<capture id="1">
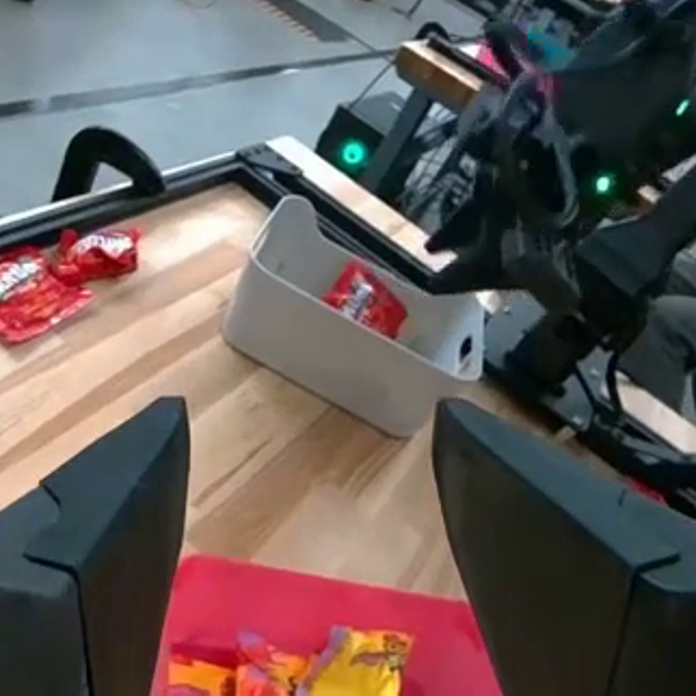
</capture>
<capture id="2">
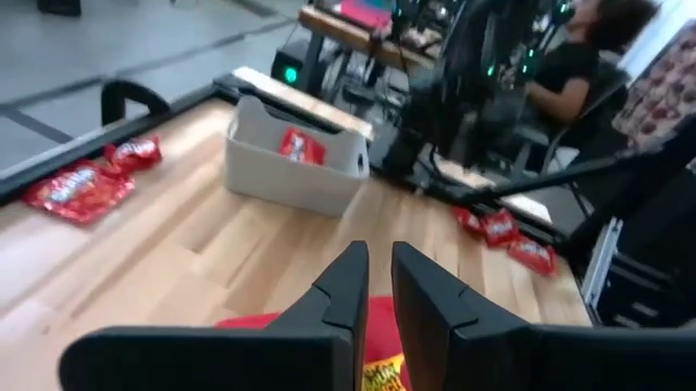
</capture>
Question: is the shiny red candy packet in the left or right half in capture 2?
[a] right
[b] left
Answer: b

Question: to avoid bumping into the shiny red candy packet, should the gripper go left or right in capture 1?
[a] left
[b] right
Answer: b

